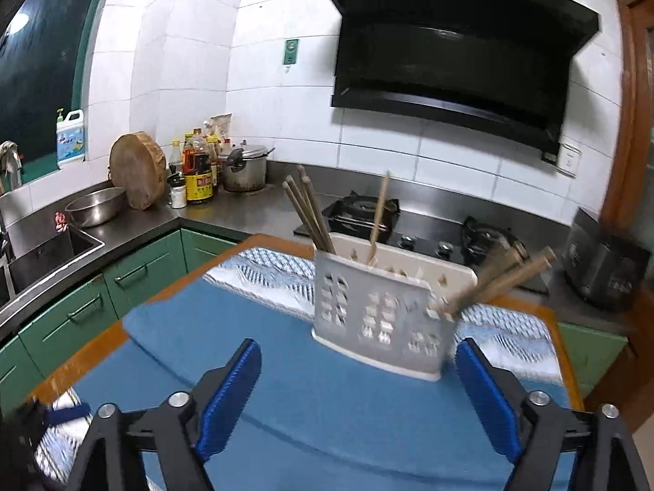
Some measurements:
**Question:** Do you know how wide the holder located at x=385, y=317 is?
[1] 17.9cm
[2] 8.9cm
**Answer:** [1]

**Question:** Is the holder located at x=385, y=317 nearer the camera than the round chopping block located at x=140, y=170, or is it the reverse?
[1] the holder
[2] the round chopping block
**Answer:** [1]

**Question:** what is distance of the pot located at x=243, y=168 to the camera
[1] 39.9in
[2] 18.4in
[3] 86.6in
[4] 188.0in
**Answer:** [1]

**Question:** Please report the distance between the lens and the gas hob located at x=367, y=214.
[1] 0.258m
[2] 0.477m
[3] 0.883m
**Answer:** [3]

